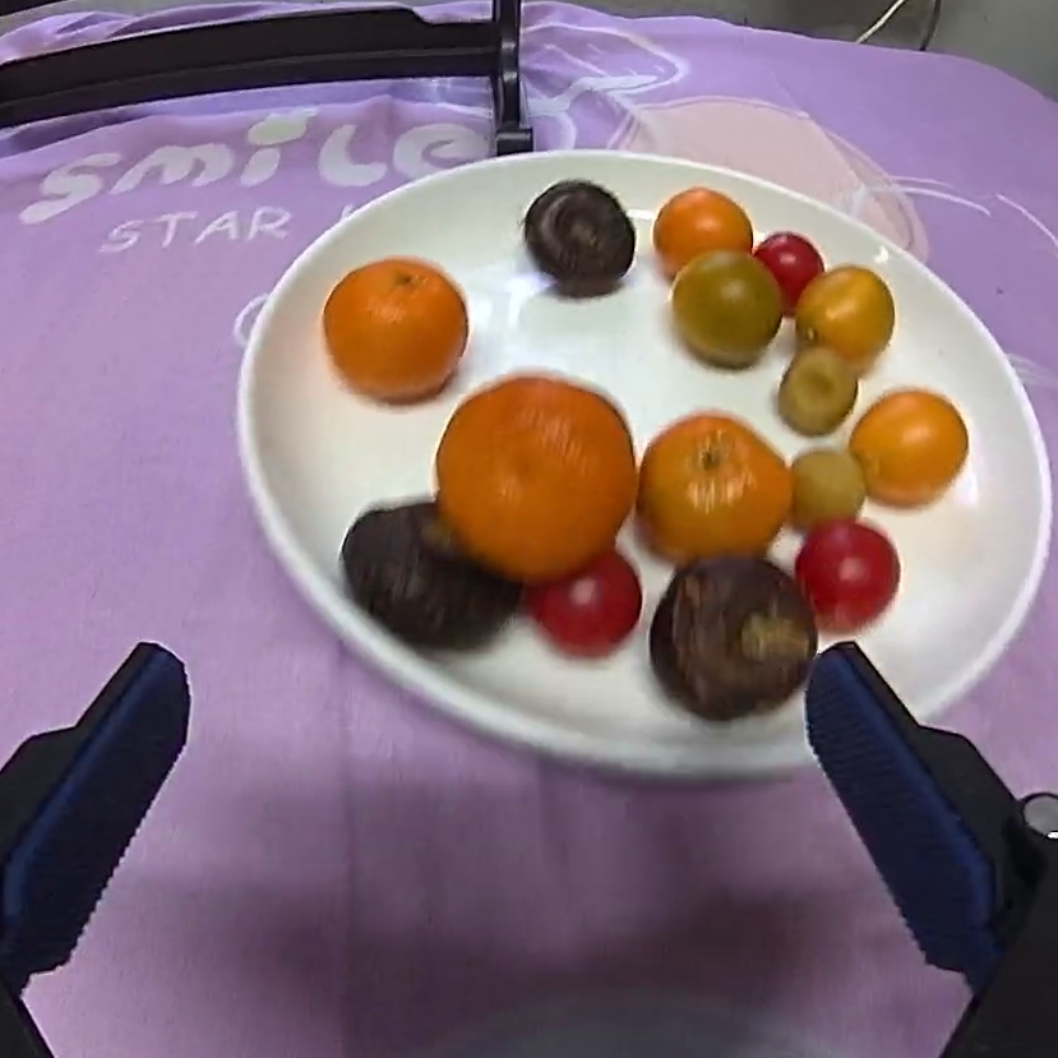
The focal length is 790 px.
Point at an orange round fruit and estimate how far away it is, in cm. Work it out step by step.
Pixel: (539, 453)
Endpoints: (536, 375), (536, 581)
Span in pixels = 581 - 375 = 206 px
Physical span ~ 4.4 cm
Distance = focal length * physical span / span in pixels = 790 * 4.4 / 206 = 16.9 cm
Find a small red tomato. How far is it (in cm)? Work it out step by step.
Pixel: (587, 614)
Endpoints: (544, 631), (641, 587)
Span in pixels = sqrt((641 - 544)**2 + (631 - 587)**2) = 107 px
Physical span ~ 2.5 cm
Distance = focal length * physical span / span in pixels = 790 * 2.5 / 107 = 18.5 cm
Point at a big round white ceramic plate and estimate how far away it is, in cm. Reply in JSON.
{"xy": [326, 453], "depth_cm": 22.5}
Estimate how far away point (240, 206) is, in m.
0.324
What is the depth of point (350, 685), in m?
0.194
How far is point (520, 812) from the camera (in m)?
0.173
